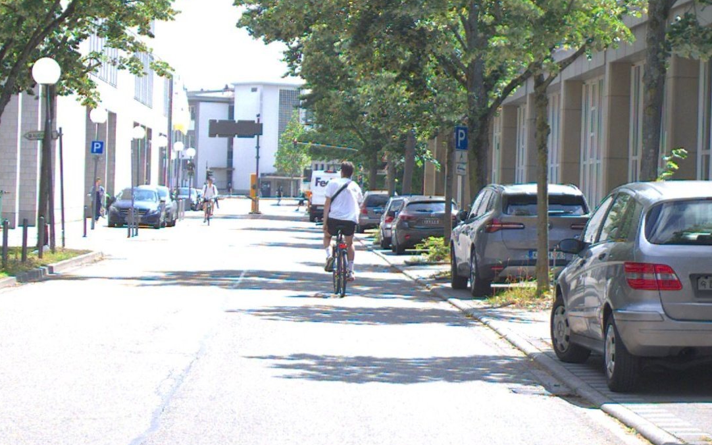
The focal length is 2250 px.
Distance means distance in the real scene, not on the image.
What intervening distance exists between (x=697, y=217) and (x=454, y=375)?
2524 mm

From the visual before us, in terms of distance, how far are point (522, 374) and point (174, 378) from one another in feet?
10.8

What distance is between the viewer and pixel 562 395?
17.0 metres

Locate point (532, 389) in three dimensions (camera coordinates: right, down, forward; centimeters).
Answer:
(137, 128, 1743)

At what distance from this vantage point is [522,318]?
2599 cm

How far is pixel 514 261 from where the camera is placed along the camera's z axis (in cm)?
3208

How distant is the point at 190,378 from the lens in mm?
17254

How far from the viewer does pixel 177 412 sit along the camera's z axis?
14627 mm

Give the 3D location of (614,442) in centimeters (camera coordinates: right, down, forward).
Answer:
(159, 134, 1389)

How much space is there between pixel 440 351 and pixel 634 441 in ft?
23.0

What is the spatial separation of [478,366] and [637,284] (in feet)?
9.10

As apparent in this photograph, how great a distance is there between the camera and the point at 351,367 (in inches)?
732

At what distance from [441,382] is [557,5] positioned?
446 inches

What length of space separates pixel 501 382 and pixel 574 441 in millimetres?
4144

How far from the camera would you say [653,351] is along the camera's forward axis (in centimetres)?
1698

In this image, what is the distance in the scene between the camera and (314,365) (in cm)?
1899

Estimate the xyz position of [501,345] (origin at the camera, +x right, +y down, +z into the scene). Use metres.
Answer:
(1.40, 1.18, 21.87)

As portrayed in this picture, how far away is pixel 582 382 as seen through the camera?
18.4m
